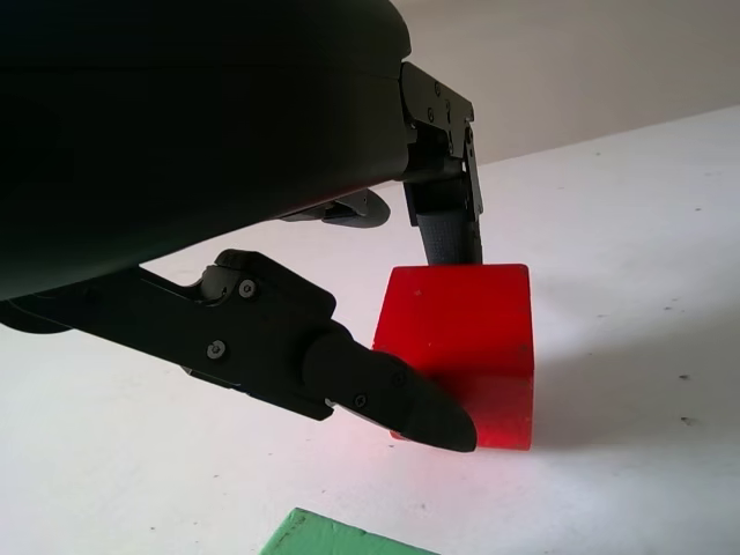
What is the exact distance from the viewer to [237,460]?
7.36 inches

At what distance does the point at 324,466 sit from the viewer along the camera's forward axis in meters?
0.172

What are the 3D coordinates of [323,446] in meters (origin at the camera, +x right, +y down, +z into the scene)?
(-0.018, 0.069, 0.181)

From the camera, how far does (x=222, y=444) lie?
196 mm

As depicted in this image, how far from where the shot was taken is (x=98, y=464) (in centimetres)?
20.3

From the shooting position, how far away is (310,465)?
0.574ft

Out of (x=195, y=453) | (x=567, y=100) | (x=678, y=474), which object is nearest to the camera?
(x=678, y=474)

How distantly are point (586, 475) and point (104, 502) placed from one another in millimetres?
184

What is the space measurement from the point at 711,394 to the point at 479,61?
35.2 cm

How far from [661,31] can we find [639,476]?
387mm

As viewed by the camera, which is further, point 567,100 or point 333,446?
point 567,100

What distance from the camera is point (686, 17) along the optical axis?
367 mm

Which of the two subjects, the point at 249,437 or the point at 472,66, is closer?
the point at 249,437

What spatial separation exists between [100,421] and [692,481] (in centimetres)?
25.2

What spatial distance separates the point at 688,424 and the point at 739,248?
0.115m

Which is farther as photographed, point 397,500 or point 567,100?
point 567,100

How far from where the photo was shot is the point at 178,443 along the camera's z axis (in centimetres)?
20.3

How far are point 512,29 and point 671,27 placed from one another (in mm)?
126

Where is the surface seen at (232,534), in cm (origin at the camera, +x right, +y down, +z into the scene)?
(-4.8, 9.2, 15.8)

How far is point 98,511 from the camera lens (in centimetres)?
18.0

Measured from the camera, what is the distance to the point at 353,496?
6.24 inches

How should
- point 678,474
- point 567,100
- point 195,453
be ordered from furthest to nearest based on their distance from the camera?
point 567,100
point 195,453
point 678,474

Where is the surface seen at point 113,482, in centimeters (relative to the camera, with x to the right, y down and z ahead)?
(-10.9, 8.9, 19.2)
